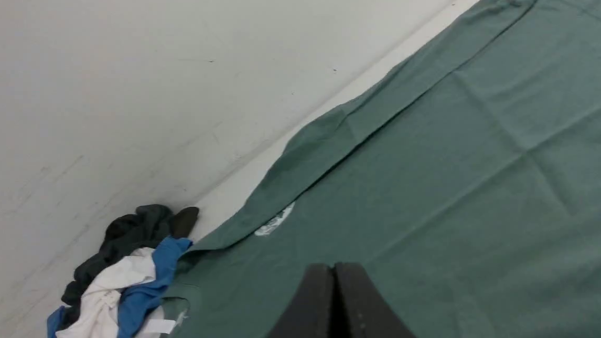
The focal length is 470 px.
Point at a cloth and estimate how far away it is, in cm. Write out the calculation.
Position in the image: (141, 296)
Endpoints: (118, 328), (186, 238)
Apparent span = √((186 - 118)² + (328 - 238)²) = 113 px
Actual span ≈ 17.2 cm
Depth = focal length × actual span / apparent span = 470 × 17.2 / 113 = 71.5 cm
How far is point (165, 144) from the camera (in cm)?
88.6
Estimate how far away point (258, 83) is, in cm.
82.2
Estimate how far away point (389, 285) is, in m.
0.40
